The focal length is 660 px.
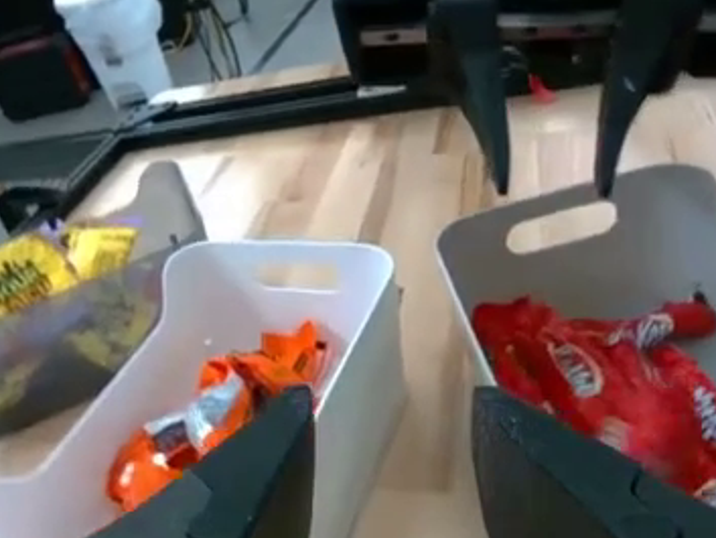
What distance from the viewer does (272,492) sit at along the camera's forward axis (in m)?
0.069

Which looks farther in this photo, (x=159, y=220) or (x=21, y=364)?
(x=159, y=220)

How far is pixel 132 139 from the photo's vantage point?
2.412 feet

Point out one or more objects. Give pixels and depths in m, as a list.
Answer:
- red tray [650,232]: 0.347 m

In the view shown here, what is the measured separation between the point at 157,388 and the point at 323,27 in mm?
3820

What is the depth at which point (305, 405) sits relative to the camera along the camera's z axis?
9.5cm

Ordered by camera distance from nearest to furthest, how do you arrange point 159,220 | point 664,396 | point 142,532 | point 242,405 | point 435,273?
point 142,532, point 664,396, point 242,405, point 435,273, point 159,220

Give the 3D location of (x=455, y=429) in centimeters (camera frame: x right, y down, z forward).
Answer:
(4.9, 8.1, 33.0)

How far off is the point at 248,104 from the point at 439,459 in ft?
1.752

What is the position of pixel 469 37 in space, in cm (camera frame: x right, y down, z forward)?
(4.4, -9.3, 26.9)

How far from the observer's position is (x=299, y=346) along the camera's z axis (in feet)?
1.193

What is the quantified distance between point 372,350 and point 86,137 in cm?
356.1

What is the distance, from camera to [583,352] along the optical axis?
11.91 inches

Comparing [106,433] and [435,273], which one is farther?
[435,273]

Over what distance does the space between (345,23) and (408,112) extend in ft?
1.208

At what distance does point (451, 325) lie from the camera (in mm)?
393

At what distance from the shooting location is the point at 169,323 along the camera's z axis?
0.365 m

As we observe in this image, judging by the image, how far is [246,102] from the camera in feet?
2.443
